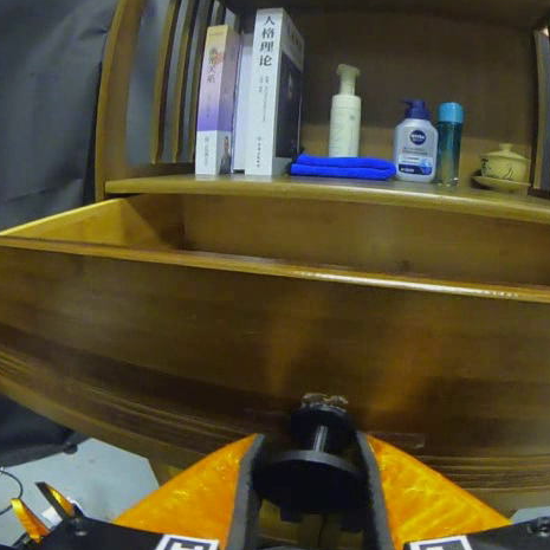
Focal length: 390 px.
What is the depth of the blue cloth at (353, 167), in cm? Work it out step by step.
Physical size ~ 13.2 cm
Edges: (291, 164), (394, 170)
Size in pixels = sqrt((394 - 291)**2 + (170 - 164)**2) = 103 px
Distance from the camera = focal length * physical size / size in pixels = 390 * 13.2 / 103 = 50.0 cm
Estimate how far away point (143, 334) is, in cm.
14.5
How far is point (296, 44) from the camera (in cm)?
46.1
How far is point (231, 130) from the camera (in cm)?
46.0
